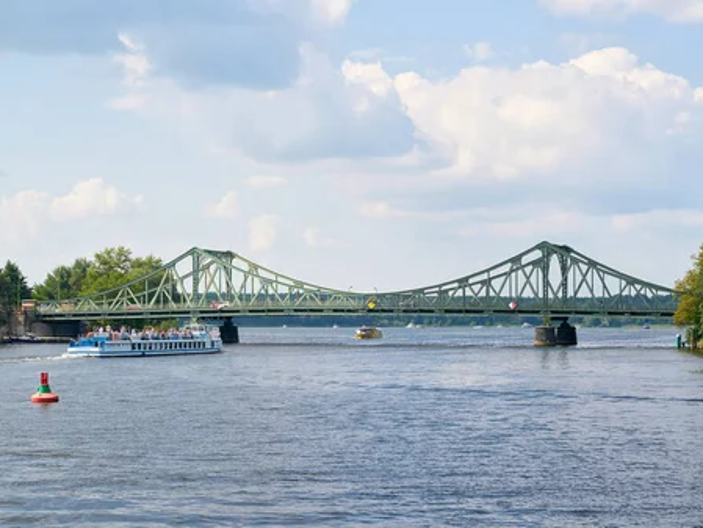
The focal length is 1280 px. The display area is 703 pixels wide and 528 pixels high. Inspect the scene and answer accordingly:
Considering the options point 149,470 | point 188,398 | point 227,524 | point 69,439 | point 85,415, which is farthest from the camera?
point 188,398

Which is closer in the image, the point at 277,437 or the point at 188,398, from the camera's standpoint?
the point at 277,437

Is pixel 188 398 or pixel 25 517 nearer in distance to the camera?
pixel 25 517

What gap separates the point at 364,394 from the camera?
73.6 meters

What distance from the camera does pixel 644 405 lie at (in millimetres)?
64207

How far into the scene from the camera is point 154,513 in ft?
112

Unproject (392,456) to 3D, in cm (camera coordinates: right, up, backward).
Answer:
(143, -678, -4488)

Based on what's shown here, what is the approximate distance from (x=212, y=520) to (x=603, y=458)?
1683 cm

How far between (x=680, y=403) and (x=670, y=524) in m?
33.0

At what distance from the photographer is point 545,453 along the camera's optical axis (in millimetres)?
45499

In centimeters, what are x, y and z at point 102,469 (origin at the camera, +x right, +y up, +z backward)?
(-806, -665, -4157)

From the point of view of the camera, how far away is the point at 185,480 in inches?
1551

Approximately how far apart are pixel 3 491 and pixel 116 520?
5.94m

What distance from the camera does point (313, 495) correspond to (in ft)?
121

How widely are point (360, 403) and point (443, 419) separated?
30.5 ft

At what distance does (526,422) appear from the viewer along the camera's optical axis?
56354 mm

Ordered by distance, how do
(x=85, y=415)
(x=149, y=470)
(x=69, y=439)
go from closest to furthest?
(x=149, y=470) → (x=69, y=439) → (x=85, y=415)

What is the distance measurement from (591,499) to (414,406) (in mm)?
28860

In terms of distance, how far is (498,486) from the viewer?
38415 mm

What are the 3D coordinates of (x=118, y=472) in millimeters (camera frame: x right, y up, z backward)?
(-7445, -6651, -40961)

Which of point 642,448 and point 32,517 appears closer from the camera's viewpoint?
point 32,517

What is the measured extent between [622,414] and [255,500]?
2814 centimetres

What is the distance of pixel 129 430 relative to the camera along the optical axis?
174 feet
